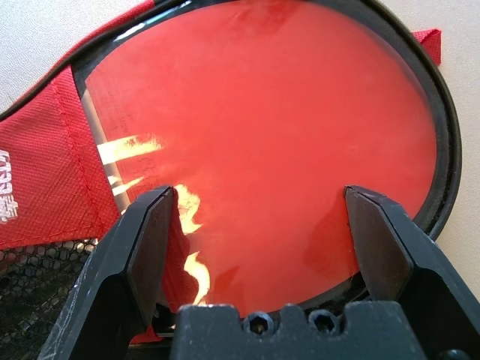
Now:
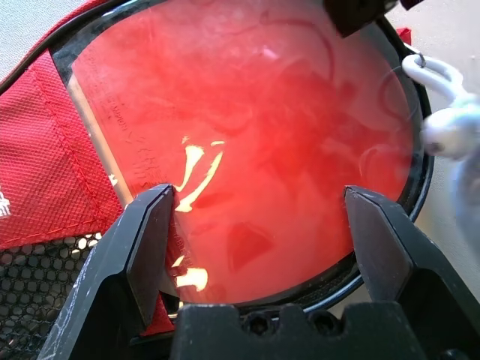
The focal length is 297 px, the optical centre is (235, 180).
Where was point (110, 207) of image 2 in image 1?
[108, 214]
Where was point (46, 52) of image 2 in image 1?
[68, 67]
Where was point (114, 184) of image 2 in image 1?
[114, 191]
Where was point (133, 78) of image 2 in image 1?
[143, 91]
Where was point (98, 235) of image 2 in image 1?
[95, 240]
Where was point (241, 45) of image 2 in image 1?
[250, 58]
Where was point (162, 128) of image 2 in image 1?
[166, 140]
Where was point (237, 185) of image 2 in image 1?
[235, 199]
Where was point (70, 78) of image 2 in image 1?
[84, 91]
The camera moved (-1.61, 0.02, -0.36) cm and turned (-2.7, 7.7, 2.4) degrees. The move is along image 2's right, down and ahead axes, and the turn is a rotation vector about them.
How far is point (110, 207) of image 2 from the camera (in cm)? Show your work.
Match in image 1: (108, 214)
Lens distortion: small
With the camera's turn undone = (108, 214) rotated by (2.7, -7.7, -2.4) degrees = (60, 208)
Shift in x = 60 - 110 = -50 px
Pixels from centre = 60 - 235 = -175 px
Depth = (focal length · move right - pixels from centre · move ahead) / shift = (297 · (-1.61) - (-175) · (-0.36)) / (-50) = (-478.17 - 63) / (-50) = -541.17 / (-50) = 10.8 cm
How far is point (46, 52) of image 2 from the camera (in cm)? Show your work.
Match in image 1: (68, 67)
Lens distortion: small
With the camera's turn undone = (68, 67) rotated by (2.7, -7.7, -2.4) degrees = (1, 48)
Shift in x = 1 - 46 = -45 px
Pixels from centre = 1 - 235 = -234 px
Depth = (focal length · move right - pixels from centre · move ahead) / shift = (297 · (-1.61) - (-234) · (-0.36)) / (-45) = (-478.17 - 84.24) / (-45) = -562.41 / (-45) = 12.5 cm
